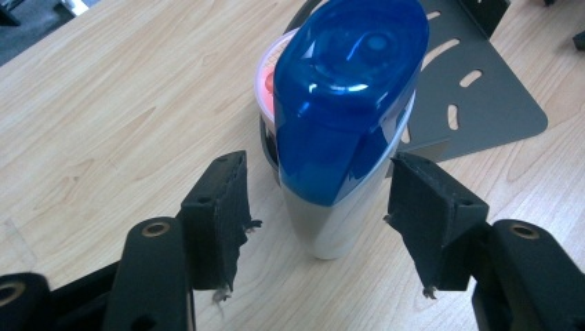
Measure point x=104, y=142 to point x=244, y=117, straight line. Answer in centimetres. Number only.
13.5
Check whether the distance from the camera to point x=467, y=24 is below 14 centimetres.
no
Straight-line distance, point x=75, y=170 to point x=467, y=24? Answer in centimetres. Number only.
39.2
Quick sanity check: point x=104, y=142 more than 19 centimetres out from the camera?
yes
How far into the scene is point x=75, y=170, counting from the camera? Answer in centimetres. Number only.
26.8
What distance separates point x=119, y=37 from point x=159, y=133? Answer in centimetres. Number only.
15.1
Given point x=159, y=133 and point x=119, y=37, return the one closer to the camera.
point x=159, y=133
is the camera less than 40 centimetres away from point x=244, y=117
yes
